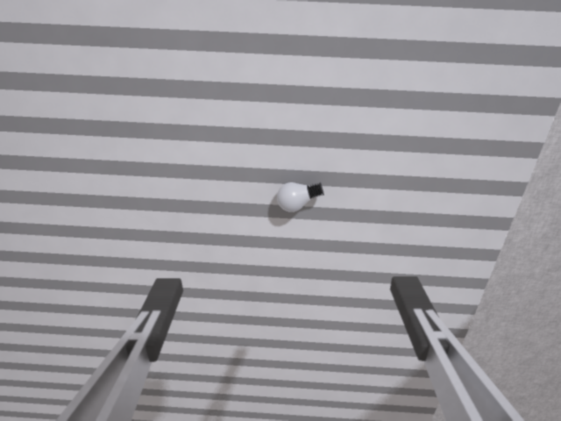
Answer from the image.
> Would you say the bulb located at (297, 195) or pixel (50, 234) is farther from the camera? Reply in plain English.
For the bulb located at (297, 195) versus pixel (50, 234), the deeper object is pixel (50, 234).
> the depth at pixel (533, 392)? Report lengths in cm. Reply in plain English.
Pixel (533, 392) lies at roughly 180.0 cm from the camera.
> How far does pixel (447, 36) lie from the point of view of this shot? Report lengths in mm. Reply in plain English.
In this image, the depth of pixel (447, 36) is roughly 239 mm.
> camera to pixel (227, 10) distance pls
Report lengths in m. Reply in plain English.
Relative to the camera, pixel (227, 10) sits at a depth of 0.237 m.
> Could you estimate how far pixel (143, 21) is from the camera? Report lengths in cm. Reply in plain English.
Pixel (143, 21) lies at roughly 24.3 cm from the camera.
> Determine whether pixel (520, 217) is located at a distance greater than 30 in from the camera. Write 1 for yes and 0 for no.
1
